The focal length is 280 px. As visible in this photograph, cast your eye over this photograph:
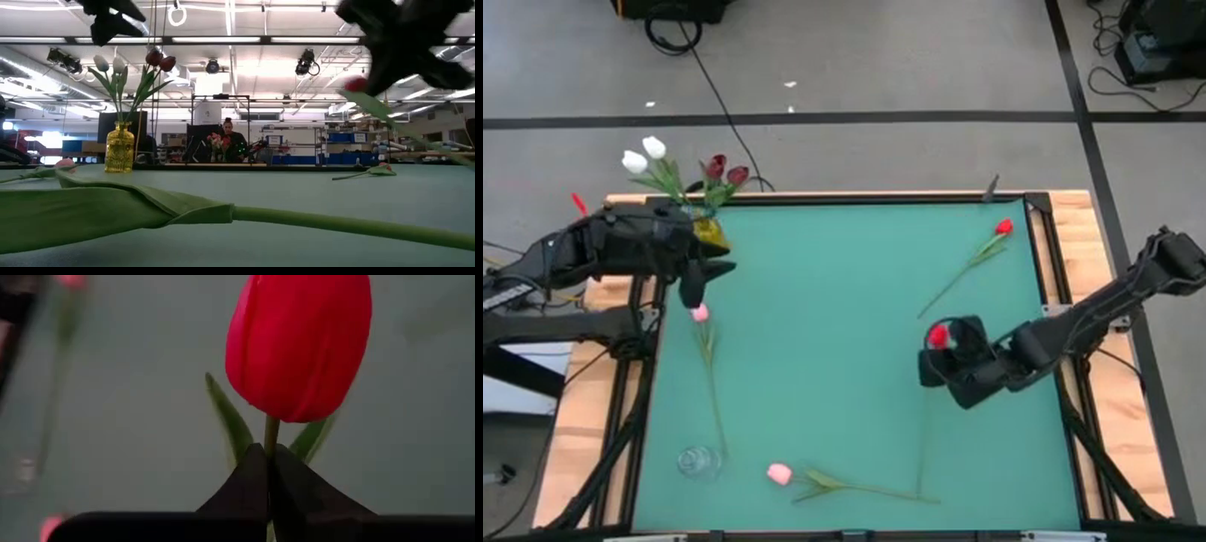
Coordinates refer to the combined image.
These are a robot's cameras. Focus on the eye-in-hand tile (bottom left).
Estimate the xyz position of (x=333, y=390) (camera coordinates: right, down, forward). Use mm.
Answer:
(29, -5, 83)

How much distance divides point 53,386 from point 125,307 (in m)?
0.182

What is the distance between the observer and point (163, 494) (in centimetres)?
29.1

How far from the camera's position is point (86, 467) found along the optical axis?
0.363 meters

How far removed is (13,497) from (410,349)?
0.578 m

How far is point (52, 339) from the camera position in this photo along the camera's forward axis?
0.456 meters

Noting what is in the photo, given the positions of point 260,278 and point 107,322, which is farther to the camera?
point 107,322

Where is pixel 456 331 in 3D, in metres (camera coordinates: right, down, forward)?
(0.148, -0.053, 0.183)

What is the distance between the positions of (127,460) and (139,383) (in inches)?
3.64

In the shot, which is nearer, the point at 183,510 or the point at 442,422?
the point at 442,422

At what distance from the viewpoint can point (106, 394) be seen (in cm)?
36.6

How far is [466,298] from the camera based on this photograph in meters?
0.183

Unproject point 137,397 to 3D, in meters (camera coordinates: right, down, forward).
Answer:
(-0.121, -0.013, 0.335)

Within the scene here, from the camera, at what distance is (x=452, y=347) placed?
0.600 feet

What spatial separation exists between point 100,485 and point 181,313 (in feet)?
0.765

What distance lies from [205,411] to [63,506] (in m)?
0.262

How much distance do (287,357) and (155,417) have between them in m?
0.260

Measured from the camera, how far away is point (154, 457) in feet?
1.002

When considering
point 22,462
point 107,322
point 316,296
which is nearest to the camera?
point 316,296

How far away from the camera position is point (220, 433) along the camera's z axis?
26.6 centimetres

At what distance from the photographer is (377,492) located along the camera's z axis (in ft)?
0.631

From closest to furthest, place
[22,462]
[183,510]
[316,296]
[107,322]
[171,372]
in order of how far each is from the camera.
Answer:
[316,296] < [183,510] < [171,372] < [107,322] < [22,462]

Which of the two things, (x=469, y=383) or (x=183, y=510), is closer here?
(x=469, y=383)
